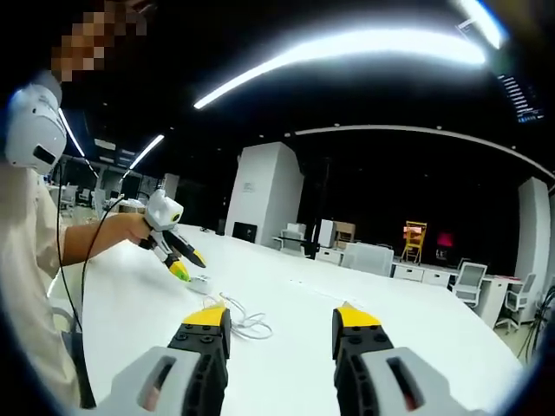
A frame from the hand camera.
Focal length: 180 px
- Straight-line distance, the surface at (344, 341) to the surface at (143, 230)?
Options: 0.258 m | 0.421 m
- 0.421 m
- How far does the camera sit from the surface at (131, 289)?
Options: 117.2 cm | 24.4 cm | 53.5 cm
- 24.4 cm
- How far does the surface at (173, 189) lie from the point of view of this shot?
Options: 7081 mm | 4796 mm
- 4796 mm
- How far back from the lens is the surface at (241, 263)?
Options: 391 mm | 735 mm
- 735 mm
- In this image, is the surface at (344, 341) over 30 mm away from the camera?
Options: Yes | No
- Yes
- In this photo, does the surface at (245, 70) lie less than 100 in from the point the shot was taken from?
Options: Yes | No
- Yes
